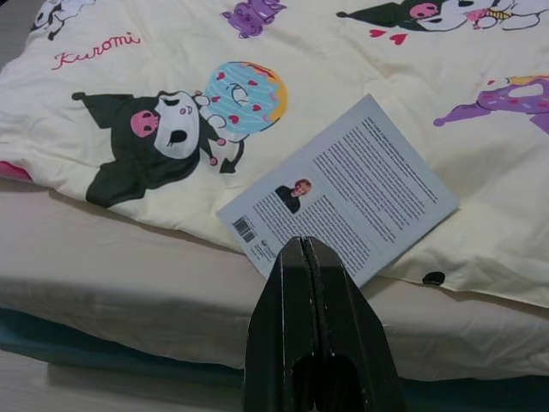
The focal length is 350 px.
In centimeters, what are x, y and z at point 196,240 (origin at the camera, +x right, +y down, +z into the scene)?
(-8.8, 3.9, 39.4)

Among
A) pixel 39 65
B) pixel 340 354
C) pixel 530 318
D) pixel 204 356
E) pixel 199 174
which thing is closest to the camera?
pixel 340 354

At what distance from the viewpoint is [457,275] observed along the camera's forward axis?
33.0cm

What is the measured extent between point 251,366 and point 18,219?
489 mm

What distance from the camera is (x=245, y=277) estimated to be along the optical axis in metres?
0.371

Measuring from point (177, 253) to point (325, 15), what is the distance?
41.6 centimetres

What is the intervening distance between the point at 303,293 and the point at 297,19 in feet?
1.809

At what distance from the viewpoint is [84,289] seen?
0.394 metres

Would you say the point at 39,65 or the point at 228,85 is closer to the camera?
the point at 228,85

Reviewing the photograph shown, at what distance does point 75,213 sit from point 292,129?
0.283 meters

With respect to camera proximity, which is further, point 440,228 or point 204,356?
point 204,356

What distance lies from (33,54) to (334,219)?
56.4cm

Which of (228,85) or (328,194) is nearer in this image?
(328,194)

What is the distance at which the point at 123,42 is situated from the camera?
55.2cm

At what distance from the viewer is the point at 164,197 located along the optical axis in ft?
1.335

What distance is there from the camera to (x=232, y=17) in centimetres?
56.3

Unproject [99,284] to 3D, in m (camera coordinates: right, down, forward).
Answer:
(-0.194, 0.087, 0.390)

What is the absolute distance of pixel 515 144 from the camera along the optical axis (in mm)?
338

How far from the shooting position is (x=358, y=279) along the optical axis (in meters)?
0.335

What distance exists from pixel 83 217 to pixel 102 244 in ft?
0.160

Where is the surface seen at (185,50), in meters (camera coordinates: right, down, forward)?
(-0.133, -0.232, 0.527)

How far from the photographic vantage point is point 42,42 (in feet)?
1.927

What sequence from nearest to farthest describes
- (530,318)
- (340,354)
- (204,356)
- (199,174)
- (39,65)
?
(340,354) < (530,318) < (199,174) < (204,356) < (39,65)
